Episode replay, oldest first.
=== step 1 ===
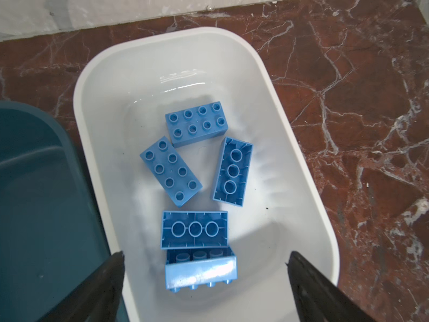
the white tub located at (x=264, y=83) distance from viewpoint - 6.6in.
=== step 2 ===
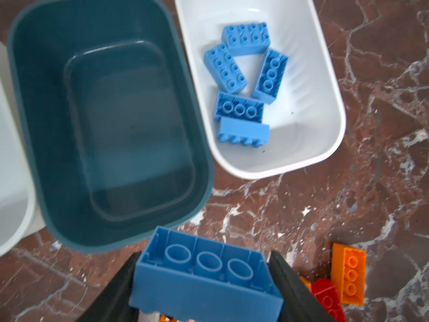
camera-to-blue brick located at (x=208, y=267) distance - 3.2in.
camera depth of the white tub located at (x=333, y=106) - 8.7in.
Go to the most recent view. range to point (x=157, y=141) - 9.4in.
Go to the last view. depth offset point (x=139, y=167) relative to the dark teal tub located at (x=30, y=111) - 2.6in.
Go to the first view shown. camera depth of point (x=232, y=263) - 6.4in.
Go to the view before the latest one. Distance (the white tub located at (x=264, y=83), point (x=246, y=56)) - 1.2in.
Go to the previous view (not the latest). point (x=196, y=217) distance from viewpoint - 7.0in.
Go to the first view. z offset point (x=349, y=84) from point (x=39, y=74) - 3.2in.
